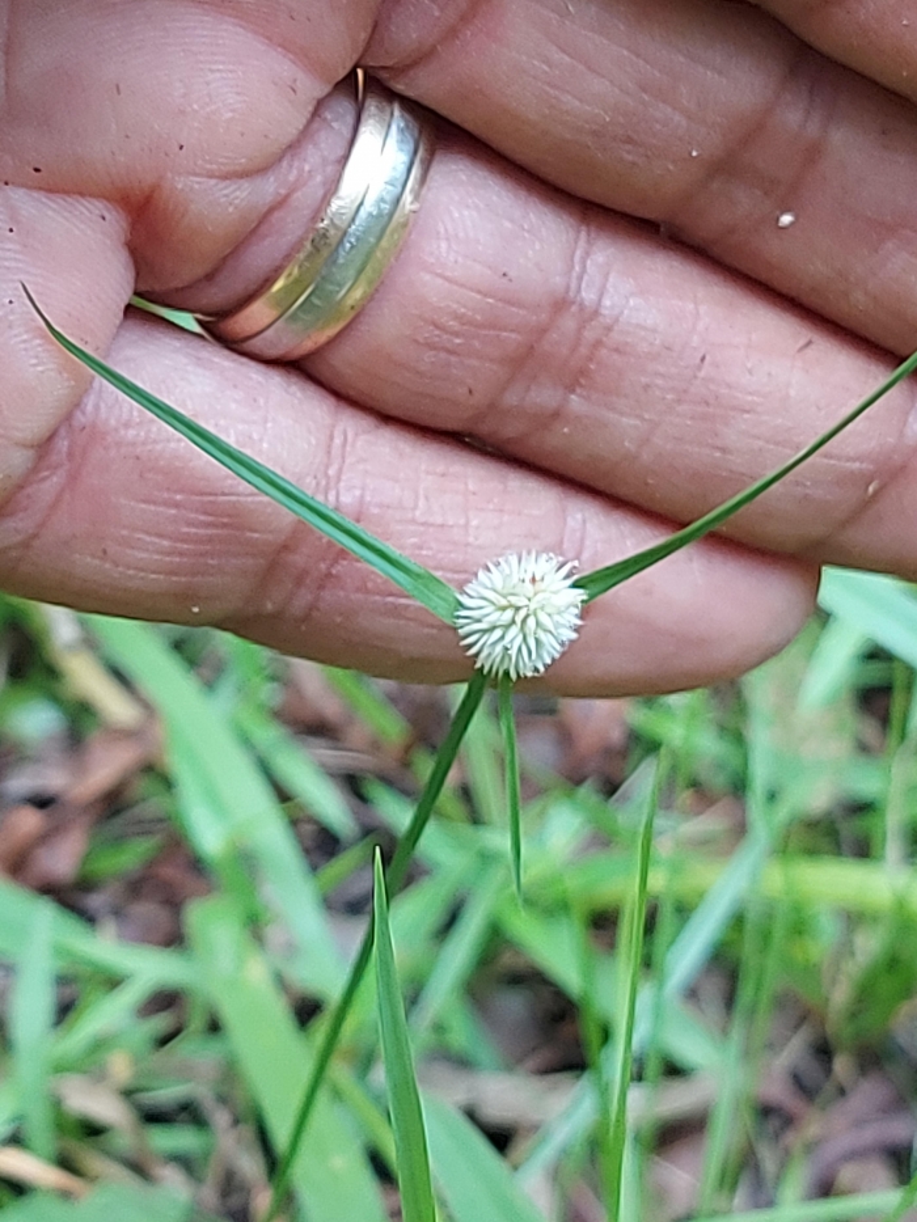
Let's figure out how wide the gold ring is. Answer in a sentence.
The true width of the gold ring is 0.6 cm.

Let me know the depth of the gold ring. Answer in a sentence.
The photo places the gold ring at a depth of 14.1 cm.

What does the gold ring measure lengthwise? Answer in a sentence.
The true length of the gold ring, not its pixel size, is 2.1 cm.

How far away does the white flower head at (520,613) sit from the point where this was shot? Answer in a sentence.
The depth at the white flower head at (520,613) is 13.4 cm.

